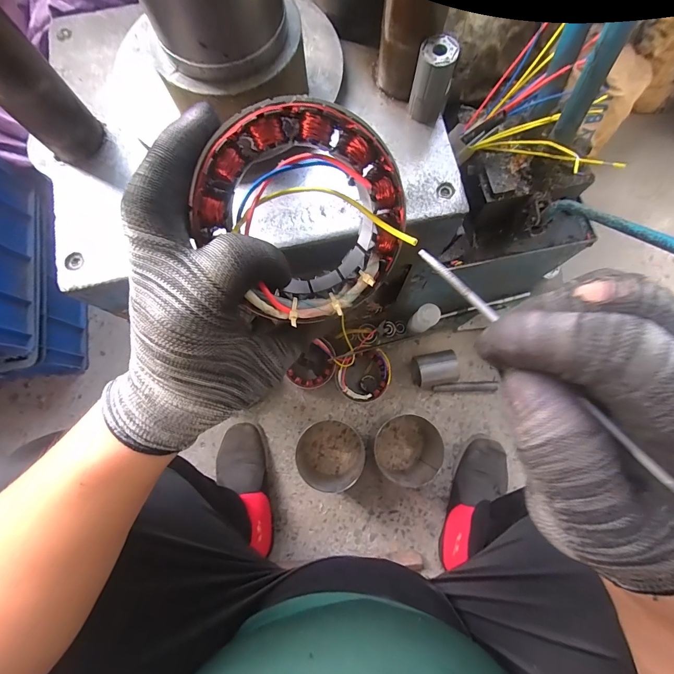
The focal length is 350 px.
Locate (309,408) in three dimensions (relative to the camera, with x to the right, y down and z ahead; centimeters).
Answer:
(-6.1, 15.8, 77.0)

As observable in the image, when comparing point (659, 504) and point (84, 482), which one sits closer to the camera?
point (659, 504)

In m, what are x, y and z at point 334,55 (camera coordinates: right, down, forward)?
(-0.003, -0.329, 0.405)

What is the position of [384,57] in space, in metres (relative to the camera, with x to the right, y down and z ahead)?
(0.053, -0.309, 0.383)

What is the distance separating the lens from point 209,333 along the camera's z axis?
0.176 metres

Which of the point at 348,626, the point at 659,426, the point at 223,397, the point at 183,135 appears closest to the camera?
the point at 659,426

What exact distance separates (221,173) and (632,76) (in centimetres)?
98.0

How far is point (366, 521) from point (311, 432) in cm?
21.6

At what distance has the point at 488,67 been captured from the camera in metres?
0.508

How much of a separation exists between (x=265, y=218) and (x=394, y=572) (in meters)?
0.428

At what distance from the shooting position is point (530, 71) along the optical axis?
44.5cm

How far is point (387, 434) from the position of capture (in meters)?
0.767

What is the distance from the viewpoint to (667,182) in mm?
892

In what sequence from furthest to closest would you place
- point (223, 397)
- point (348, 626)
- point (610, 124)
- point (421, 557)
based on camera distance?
point (610, 124) → point (421, 557) → point (348, 626) → point (223, 397)

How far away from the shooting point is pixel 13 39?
0.981 ft

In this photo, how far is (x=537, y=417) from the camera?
0.396 ft

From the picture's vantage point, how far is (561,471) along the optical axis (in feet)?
0.369

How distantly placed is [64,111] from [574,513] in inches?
20.83

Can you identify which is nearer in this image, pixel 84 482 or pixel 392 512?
pixel 84 482

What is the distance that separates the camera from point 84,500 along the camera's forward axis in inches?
8.31

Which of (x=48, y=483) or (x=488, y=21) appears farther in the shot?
(x=488, y=21)

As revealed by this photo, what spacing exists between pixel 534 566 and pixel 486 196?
1.473 feet

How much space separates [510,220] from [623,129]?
0.817 meters
